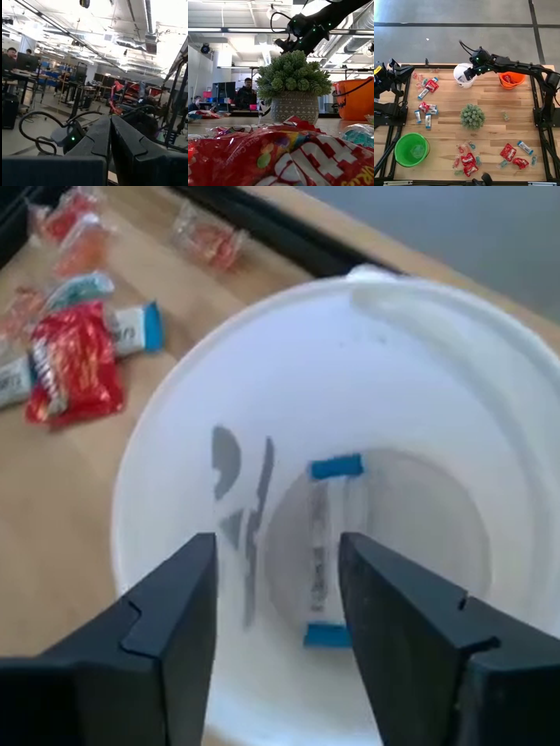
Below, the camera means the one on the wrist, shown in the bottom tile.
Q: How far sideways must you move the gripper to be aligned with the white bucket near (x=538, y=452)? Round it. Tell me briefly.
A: Roughly 0.08 metres right for the white bucket near (x=538, y=452).
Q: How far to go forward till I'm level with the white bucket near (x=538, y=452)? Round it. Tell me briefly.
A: 0.06 metres in the pointing direction.
